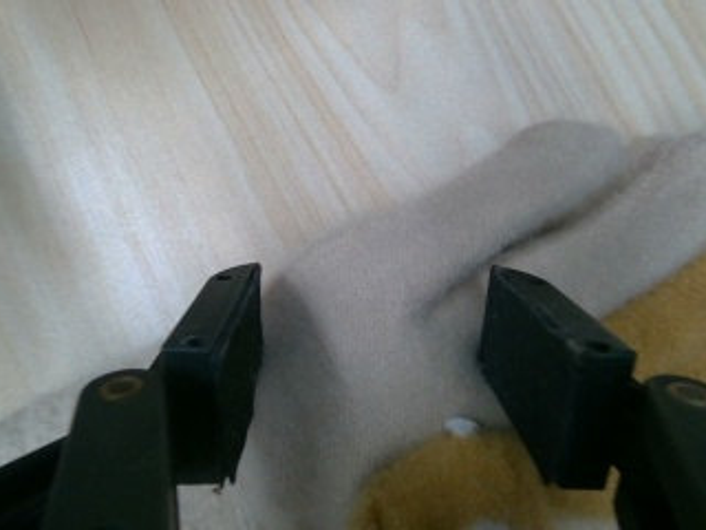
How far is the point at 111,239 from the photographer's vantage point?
13.3 centimetres

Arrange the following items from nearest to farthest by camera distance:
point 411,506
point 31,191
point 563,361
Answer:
point 563,361 < point 411,506 < point 31,191

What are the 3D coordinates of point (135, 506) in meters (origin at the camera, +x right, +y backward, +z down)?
(-0.021, -0.044, 0.023)

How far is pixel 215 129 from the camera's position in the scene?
0.449 feet

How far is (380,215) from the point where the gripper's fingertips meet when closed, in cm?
2.6

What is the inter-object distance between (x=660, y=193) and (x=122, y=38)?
150 mm

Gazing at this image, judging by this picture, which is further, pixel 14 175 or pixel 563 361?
pixel 14 175

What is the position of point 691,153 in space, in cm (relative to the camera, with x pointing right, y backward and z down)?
(7.5, -11.0, -2.5)

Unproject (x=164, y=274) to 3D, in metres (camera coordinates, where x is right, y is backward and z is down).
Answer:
(-0.053, -0.133, 0.003)

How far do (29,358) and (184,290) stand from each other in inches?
1.89

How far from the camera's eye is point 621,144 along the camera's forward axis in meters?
0.129

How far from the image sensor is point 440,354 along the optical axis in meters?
0.104

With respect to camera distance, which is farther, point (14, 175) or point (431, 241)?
point (14, 175)

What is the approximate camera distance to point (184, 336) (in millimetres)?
71

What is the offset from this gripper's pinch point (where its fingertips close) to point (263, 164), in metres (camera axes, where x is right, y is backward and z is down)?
(-0.028, -0.023, -0.035)

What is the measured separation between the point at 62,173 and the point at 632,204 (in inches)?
5.90

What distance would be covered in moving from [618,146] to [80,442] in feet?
0.412

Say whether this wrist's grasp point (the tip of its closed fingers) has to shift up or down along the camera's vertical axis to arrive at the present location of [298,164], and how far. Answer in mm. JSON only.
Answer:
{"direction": "up", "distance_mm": 35}

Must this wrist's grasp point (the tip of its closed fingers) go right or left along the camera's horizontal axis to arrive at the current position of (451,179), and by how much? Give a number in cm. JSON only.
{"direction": "right", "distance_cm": 2.4}

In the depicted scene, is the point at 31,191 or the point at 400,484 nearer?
the point at 400,484

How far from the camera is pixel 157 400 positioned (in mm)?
59

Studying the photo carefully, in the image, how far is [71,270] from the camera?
13.2 cm

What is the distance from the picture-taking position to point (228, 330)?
0.075 metres

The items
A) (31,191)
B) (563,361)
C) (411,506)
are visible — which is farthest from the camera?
(31,191)

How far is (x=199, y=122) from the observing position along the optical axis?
13.7 cm

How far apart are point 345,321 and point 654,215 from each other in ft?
0.234

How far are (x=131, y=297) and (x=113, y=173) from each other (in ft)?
0.120
